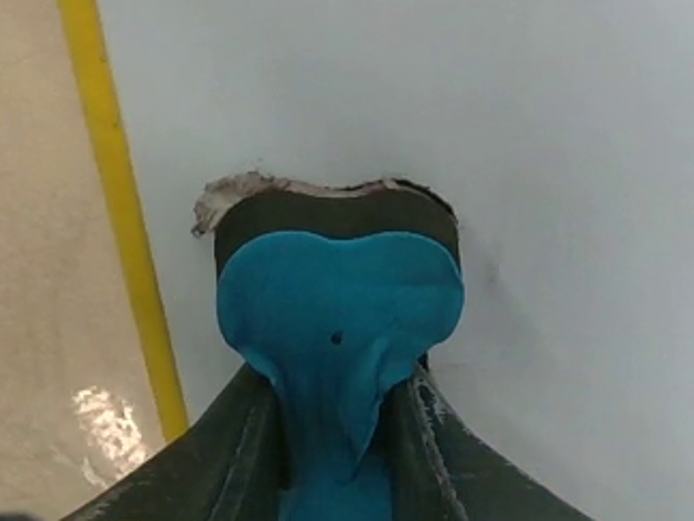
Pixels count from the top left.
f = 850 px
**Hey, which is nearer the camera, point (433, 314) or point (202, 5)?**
point (433, 314)

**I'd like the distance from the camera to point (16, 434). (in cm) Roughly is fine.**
23 cm

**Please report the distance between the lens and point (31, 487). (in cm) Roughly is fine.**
23 cm

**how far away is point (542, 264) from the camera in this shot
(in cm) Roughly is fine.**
24 cm

